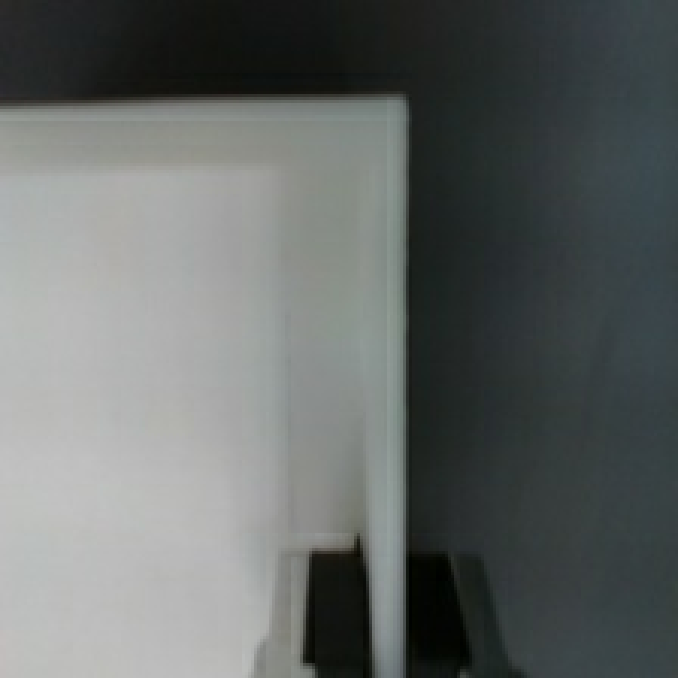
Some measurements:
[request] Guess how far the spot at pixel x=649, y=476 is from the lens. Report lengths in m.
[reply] around 0.197 m
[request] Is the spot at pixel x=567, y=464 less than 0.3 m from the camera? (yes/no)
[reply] yes
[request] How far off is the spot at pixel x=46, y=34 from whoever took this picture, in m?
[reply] around 0.174 m
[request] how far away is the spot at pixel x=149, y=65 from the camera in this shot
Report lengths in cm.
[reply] around 17.5 cm
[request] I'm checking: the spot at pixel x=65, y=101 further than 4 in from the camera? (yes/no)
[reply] yes
